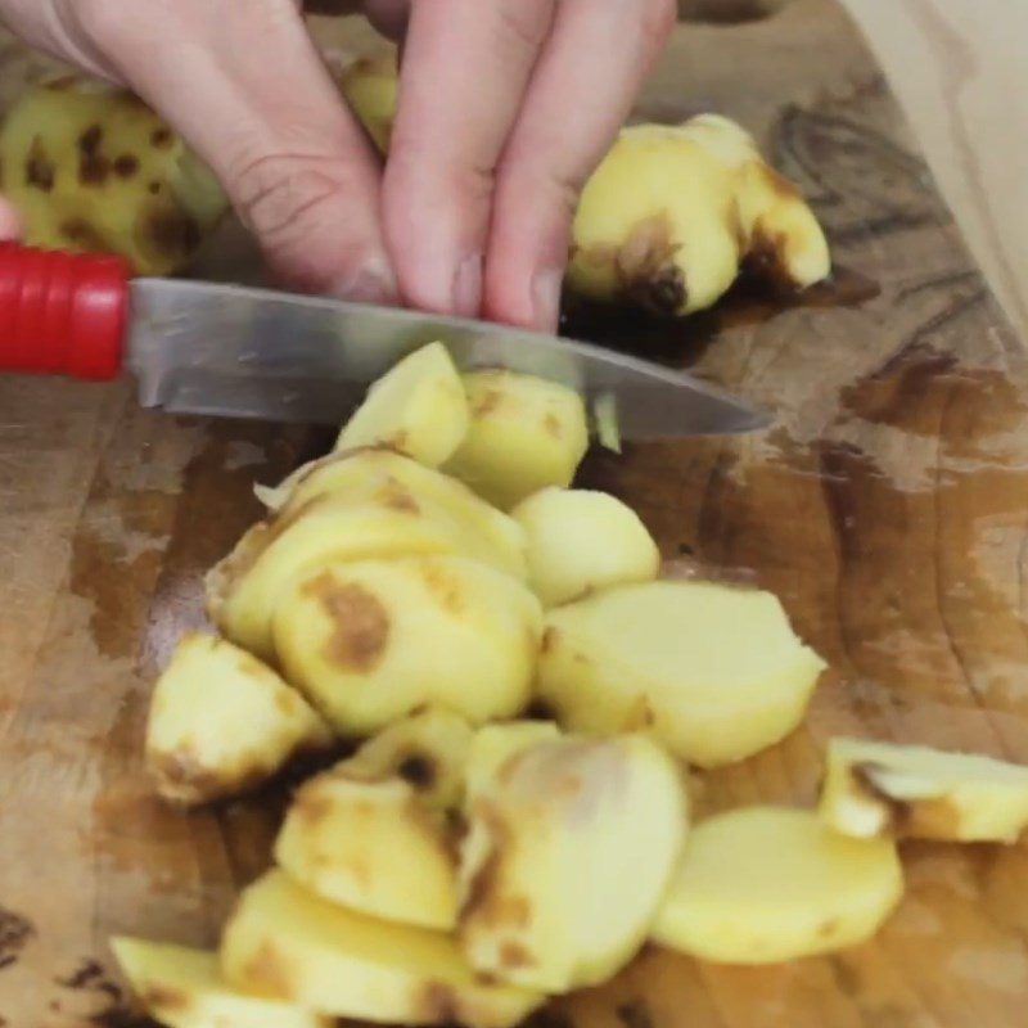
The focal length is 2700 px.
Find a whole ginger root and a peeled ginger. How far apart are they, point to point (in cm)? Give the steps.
Whole ginger root: at (689, 220), depth ≈ 48.1 cm
Peeled ginger: at (679, 668), depth ≈ 38.9 cm
Offset across the image ≈ 7.5 cm
Depth offset = 48.1 − 38.9 = 9.2 cm
Distance = √(offset across the image² + depth offset²) = √(7.5² + 9.2²) = 11.9 cm
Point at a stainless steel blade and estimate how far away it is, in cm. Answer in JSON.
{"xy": [360, 346], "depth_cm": 43.9}
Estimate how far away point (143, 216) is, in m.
0.489
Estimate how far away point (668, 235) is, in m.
0.481
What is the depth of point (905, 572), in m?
0.436
